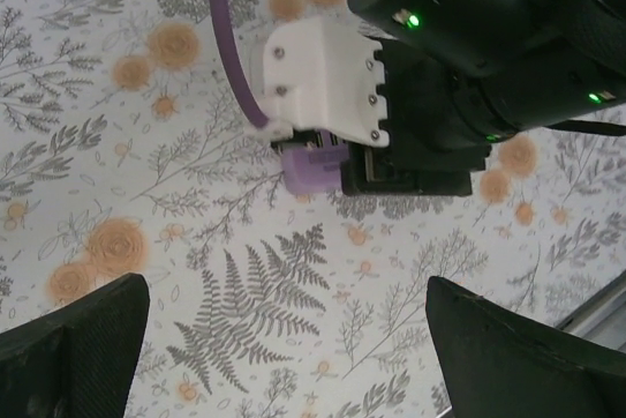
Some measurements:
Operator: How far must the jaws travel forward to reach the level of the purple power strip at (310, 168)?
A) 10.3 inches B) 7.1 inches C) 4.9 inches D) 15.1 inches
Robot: B
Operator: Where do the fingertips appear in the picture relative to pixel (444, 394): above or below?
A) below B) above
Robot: B
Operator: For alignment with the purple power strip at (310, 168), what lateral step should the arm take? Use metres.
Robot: right: 0.019 metres
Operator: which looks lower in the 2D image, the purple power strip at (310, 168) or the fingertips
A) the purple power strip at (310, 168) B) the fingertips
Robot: B
